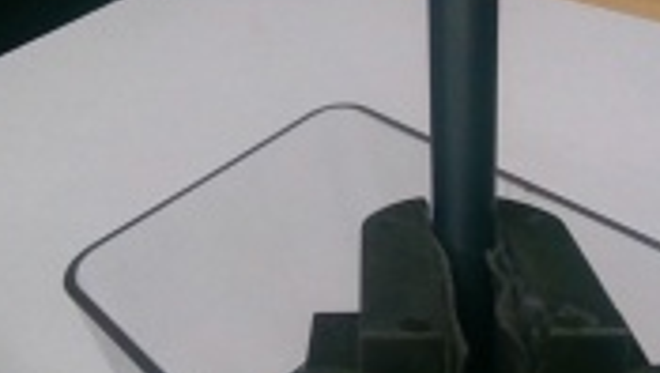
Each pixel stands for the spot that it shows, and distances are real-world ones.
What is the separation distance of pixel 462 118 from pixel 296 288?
86 millimetres

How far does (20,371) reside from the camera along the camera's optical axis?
0.263m

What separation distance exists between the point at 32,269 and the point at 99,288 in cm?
18.3

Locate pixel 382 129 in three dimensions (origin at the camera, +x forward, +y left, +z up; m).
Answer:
(0.148, -0.010, 0.010)

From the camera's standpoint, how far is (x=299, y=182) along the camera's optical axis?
154mm

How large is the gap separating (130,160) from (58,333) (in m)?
0.099

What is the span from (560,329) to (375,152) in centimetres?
8.3

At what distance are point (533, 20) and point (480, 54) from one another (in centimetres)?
32.0

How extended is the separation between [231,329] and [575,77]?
9.14 inches

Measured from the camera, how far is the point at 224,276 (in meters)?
0.149

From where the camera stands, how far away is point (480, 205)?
81mm

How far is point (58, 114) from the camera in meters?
0.395

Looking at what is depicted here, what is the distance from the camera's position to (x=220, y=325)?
152 mm

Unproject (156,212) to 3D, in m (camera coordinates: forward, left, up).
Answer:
(0.139, 0.029, -0.005)

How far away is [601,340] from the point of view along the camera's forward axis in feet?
0.232

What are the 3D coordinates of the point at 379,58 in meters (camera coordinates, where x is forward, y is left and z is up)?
(0.383, -0.023, 0.059)

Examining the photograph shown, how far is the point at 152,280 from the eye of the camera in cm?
14.1

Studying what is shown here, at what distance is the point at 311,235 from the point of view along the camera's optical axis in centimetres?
15.8
